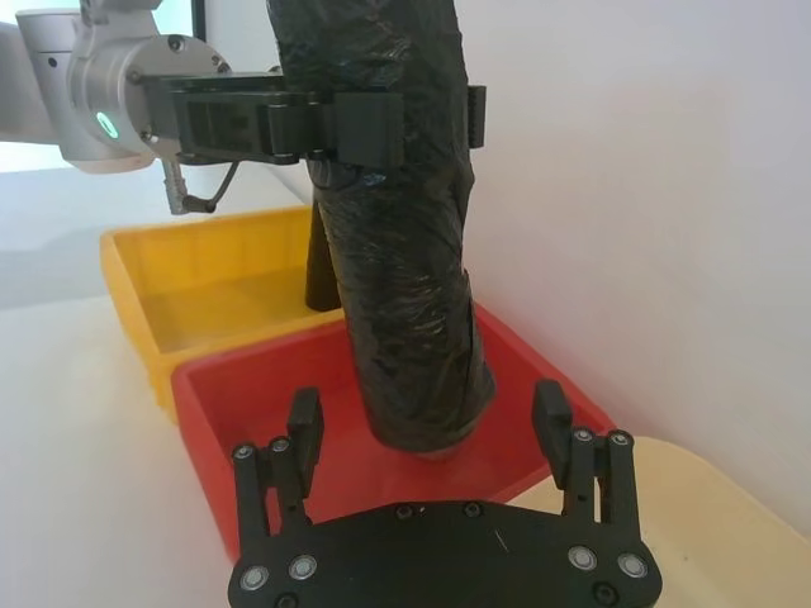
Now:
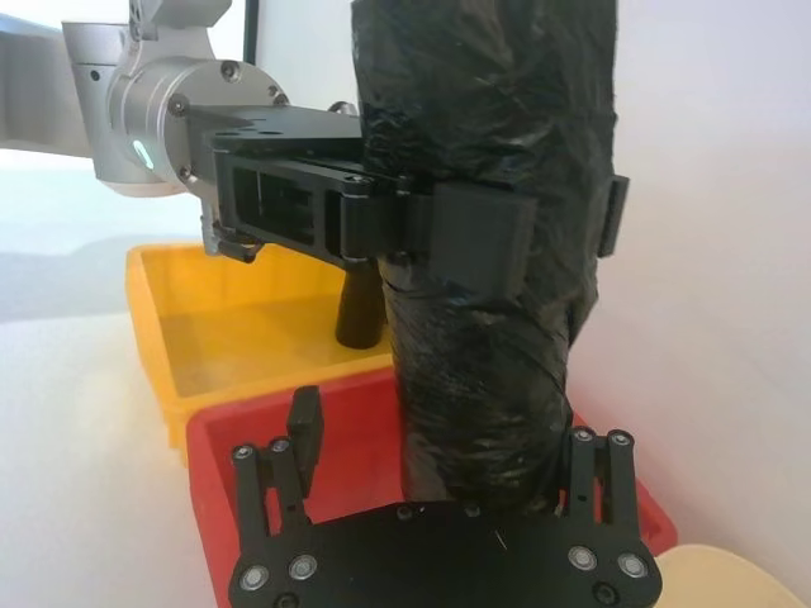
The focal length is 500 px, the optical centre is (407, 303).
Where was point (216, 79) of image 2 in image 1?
[165, 51]
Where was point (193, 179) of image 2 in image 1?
[154, 139]
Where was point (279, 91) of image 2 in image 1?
[221, 60]
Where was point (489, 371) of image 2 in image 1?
[396, 238]
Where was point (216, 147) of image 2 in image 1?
[171, 88]
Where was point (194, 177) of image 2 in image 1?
[155, 137]
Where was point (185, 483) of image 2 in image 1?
[176, 437]
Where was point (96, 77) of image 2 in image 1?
[54, 64]
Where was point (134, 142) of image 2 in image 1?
[98, 114]
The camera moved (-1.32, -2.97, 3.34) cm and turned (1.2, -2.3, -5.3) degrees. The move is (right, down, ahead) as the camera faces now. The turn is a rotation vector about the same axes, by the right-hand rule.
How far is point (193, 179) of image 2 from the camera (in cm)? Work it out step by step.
Match in image 1: (154, 139)
Lens distortion: small
Without the rotation = (154, 139) rotated by (-1.2, 2.3, 5.3) degrees = (196, 132)
Parallax in y = 132 − 179 = -47 px
Pixels from centre = 132 − 303 = -171 px
Depth = (focal length × move down − pixels from centre × move ahead) / parallax = (500 × (-2.97) − (-171) × 3.34) / (-47) = (-1485 − (-571.14)) / (-47) = -913.86 / (-47) = 19.4 cm
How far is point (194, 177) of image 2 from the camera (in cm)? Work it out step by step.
Match in image 1: (155, 137)
Lens distortion: small
Without the rotation = (155, 137) rotated by (-1.2, 2.3, 5.3) degrees = (197, 130)
Parallax in y = 130 − 177 = -47 px
Pixels from centre = 130 − 303 = -173 px
Depth = (focal length × move down − pixels from centre × move ahead) / parallax = (500 × (-2.97) − (-173) × 3.34) / (-47) = (-1485 − (-577.82)) / (-47) = -907.18 / (-47) = 19.3 cm
